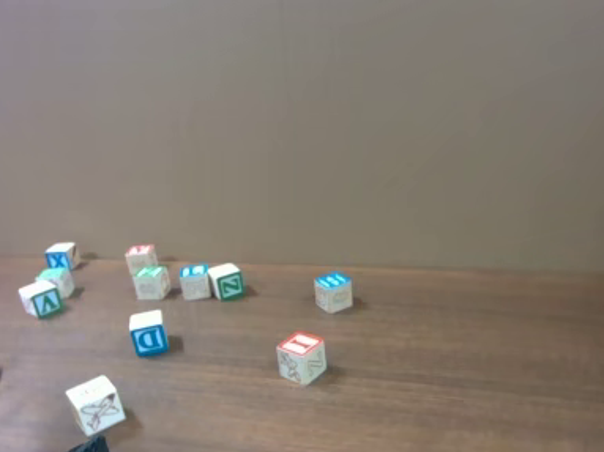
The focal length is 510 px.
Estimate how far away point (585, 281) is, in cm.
56.9
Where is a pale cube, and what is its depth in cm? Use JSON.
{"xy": [95, 399], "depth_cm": 37.6}
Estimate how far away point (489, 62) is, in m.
0.513
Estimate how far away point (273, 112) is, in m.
0.582
